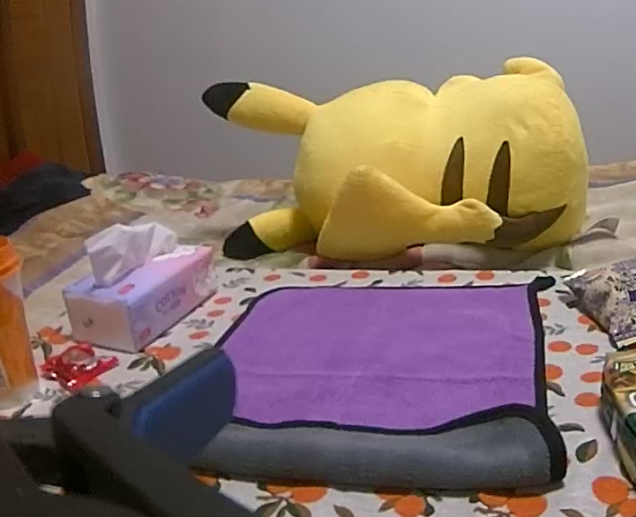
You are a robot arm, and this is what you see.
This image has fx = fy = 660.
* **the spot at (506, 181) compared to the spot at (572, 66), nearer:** The spot at (506, 181).
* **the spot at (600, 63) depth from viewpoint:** 1.65 m.
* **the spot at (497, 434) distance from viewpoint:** 0.40 m.
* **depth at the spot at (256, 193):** 1.20 m.
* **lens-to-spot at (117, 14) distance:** 2.08 m.
